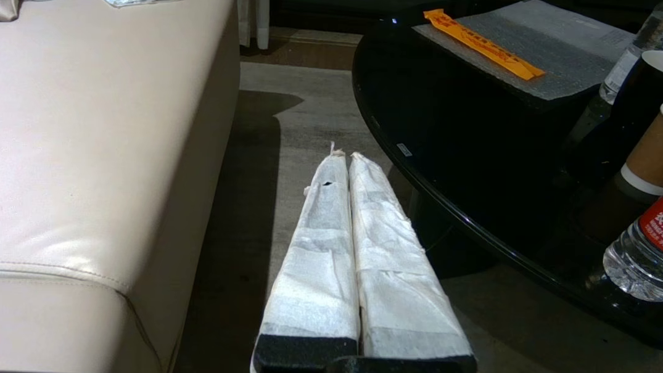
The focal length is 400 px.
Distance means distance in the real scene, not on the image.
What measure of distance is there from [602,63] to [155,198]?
0.860 m

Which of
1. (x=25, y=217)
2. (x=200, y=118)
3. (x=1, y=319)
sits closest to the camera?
(x=1, y=319)

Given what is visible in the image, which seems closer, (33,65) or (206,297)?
(33,65)

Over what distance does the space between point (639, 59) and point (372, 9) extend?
4.422 feet

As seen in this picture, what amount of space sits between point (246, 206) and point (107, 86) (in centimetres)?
51.6

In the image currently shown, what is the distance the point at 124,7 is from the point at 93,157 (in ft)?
1.358

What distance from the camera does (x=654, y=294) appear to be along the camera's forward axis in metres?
0.394

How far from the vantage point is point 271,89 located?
1.431 m

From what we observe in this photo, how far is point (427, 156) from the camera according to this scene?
530 mm

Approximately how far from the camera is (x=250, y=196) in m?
1.043

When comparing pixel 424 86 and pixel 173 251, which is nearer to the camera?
pixel 173 251

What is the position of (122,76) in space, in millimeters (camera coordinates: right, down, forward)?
(-308, -161, 569)

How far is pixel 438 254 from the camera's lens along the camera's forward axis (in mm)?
824

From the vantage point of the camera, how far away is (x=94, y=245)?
0.376 metres

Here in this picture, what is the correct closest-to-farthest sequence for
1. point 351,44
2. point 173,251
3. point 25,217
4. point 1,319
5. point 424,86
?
point 1,319, point 25,217, point 173,251, point 424,86, point 351,44

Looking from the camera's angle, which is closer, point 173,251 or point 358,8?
point 173,251

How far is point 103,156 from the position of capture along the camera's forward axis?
0.455 m

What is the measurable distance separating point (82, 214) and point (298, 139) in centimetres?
87.4

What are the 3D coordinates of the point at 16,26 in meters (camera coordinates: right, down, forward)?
(-0.524, -0.267, 0.631)

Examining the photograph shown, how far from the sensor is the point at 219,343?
29.72 inches

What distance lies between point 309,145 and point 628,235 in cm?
91.6

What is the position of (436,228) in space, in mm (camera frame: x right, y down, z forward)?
(195, 79, 759)

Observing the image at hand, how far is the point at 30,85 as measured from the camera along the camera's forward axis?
528 millimetres
